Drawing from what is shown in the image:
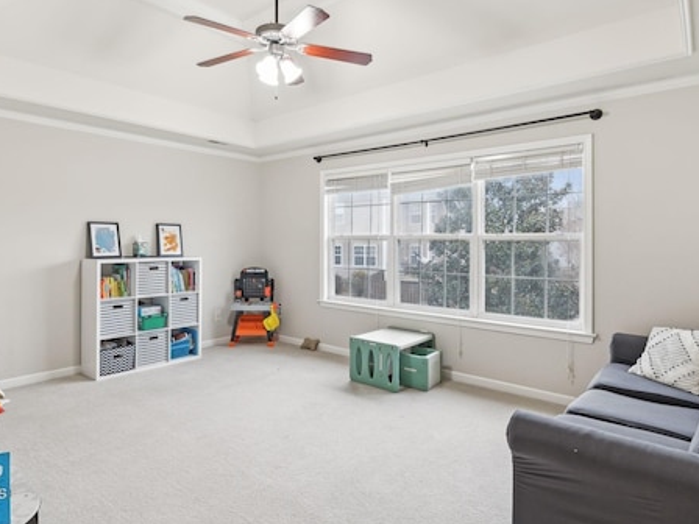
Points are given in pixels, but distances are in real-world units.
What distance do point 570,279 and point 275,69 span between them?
282cm

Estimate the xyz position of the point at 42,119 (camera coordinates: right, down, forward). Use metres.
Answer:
(-2.80, -1.30, 4.17)

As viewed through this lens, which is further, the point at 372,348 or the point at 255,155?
the point at 255,155

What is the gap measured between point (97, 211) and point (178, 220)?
2.95 feet

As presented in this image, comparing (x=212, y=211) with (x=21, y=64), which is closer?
(x=21, y=64)

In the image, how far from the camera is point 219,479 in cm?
260

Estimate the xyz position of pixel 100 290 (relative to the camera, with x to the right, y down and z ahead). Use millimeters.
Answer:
(-2341, 270, 4365)

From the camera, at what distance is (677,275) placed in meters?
3.52

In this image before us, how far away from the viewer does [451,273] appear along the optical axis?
15.4 ft

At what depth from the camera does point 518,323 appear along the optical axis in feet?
13.9

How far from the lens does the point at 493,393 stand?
13.7ft

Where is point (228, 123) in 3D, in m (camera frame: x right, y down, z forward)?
(-1.37, -1.56, 5.29)

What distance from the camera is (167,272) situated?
16.1 ft

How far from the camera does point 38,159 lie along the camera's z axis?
164 inches

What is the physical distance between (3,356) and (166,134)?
258 centimetres

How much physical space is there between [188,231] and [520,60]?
3.77 metres

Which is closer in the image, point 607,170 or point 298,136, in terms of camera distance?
point 607,170

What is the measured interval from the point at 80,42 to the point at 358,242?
322 centimetres

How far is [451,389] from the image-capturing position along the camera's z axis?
428 cm

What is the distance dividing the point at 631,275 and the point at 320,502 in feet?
9.12

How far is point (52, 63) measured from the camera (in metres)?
3.80

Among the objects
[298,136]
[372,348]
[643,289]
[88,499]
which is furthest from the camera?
[298,136]

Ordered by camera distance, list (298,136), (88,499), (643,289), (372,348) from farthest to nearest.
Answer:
(298,136) > (372,348) > (643,289) > (88,499)
